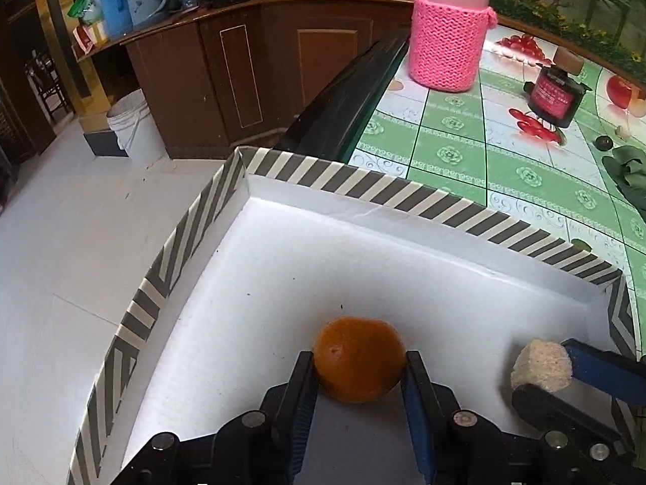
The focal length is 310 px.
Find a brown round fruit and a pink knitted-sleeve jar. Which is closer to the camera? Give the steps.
Brown round fruit: at (361, 360), depth ≈ 10.6 cm
Pink knitted-sleeve jar: at (447, 35), depth ≈ 21.4 cm
Compare the depths: 10.6 < 21.4
Answer: brown round fruit
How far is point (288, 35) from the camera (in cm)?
88.1
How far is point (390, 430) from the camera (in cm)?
11.7
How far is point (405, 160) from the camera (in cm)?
21.1
